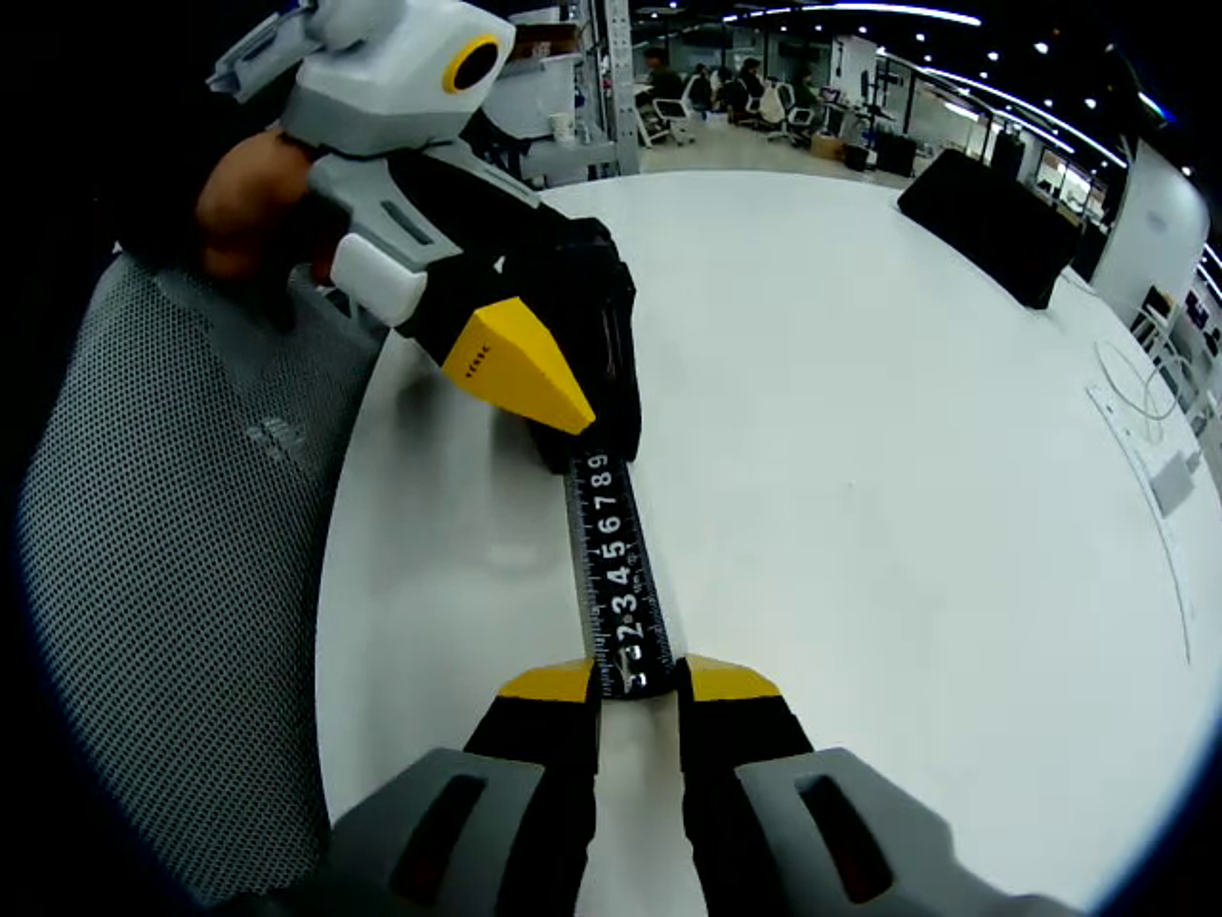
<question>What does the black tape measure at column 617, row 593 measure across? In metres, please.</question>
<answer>The black tape measure at column 617, row 593: about 0.024 metres.</answer>
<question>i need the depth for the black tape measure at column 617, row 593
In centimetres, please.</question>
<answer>Estimated at 12.6 centimetres.</answer>
